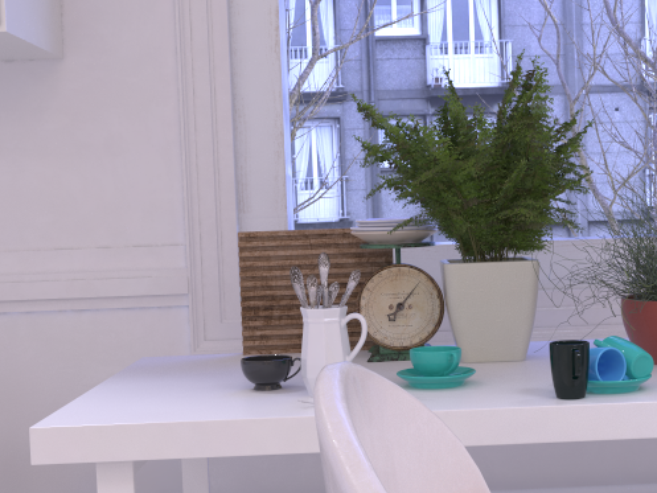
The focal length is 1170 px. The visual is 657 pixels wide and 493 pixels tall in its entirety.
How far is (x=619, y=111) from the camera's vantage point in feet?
19.1

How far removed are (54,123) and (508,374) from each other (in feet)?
4.05

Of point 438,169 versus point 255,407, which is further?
point 438,169

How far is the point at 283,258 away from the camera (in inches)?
89.1

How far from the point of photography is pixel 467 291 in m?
1.97

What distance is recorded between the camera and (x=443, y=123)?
1978 millimetres

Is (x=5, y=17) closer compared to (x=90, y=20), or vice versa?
(x=5, y=17)

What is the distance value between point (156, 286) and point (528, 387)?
1090mm

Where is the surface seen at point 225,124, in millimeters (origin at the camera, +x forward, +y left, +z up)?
(2565, 221, 262)

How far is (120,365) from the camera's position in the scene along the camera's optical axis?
259 centimetres

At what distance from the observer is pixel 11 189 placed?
2590 millimetres

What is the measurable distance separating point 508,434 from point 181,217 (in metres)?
1.21

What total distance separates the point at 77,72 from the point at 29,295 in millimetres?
490

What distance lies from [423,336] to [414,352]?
34cm

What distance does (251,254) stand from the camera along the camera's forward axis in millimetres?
2255

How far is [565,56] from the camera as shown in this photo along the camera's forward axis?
583 cm

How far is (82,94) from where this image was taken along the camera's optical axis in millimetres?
2577

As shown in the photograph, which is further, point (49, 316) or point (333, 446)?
point (49, 316)

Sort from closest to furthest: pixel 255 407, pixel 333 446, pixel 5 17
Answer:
1. pixel 333 446
2. pixel 255 407
3. pixel 5 17

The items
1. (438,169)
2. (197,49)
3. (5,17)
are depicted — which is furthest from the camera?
(197,49)

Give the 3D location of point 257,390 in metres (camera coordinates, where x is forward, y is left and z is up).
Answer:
(1.80, 0.11, -0.22)

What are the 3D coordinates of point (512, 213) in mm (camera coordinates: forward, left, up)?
(1912, -302, 54)

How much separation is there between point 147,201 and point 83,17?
0.41m
